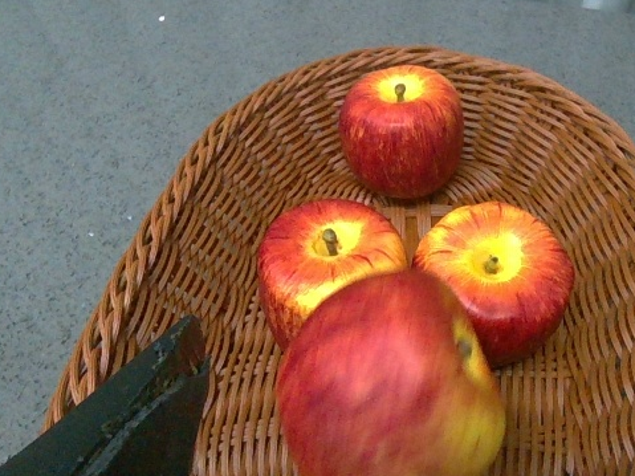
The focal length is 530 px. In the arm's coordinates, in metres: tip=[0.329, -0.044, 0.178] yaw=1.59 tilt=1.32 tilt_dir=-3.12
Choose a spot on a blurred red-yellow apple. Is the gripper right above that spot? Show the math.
Blurred red-yellow apple: pixel (387, 393)
Where the gripper would land: (399, 422)
Gap right in the picture ≈ -0.003 m
Gap up in the picture ≈ 0.007 m
Picture right, in the arm's axes = (cos(yaw), sin(yaw)) = (cos(1.59), sin(1.59)) = (-0.019, 1.000)
Picture up, in the arm's axes = (-sin(yaw), cos(yaw)) = (-1.000, -0.019)
Move = gap right × picture right + gap up × picture up = -0.003 × (-0.019, 1.000) + 0.007 × (-1.000, -0.019) = (-0.007, -0.003) m
New position = tip + move = (0.329, -0.044) + (-0.007, -0.003) = (0.322, -0.047) m
Distance to move = √((-0.007)² + (-0.003)²) = 0.008 m
Lined up (within 0.02 m)? 0.008 < 0.02, so yes
